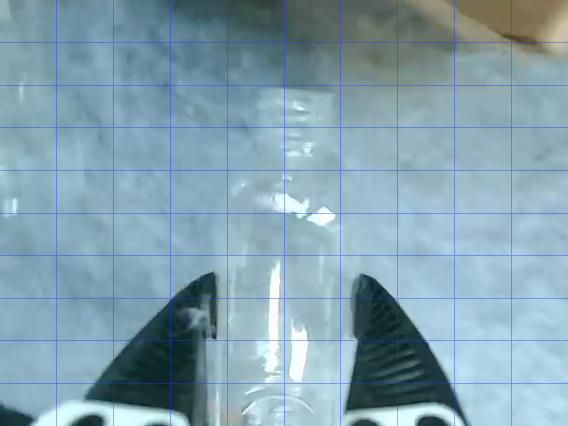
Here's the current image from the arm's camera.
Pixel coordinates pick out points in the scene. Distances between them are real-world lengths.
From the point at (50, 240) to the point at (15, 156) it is 3.6 centimetres.
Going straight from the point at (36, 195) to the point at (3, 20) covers 6.3 centimetres.
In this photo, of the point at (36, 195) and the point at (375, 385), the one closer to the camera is the point at (375, 385).
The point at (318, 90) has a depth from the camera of 14.0 centimetres.
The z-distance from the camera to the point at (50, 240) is 17.1 centimetres.
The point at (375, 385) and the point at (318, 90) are 9.7 centimetres apart.
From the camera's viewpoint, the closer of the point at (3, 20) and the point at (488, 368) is the point at (3, 20).
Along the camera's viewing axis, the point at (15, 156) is 15.6 centimetres out.
